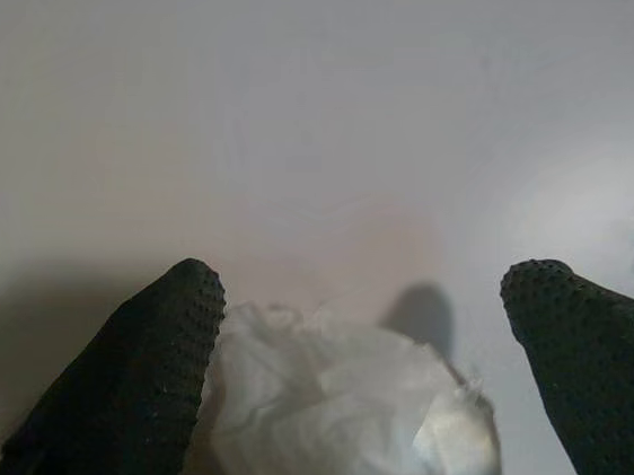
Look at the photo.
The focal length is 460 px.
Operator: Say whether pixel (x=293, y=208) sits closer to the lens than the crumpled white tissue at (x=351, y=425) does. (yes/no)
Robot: no
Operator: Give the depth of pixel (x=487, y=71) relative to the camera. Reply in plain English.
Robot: In camera coordinates, pixel (x=487, y=71) has a depth of 15 centimeters.
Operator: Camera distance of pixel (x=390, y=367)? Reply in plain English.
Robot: The distance between the lens and pixel (x=390, y=367) is 9 centimeters.
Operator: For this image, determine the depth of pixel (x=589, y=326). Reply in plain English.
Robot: Pixel (x=589, y=326) appears at a camera distance of 7 centimeters.
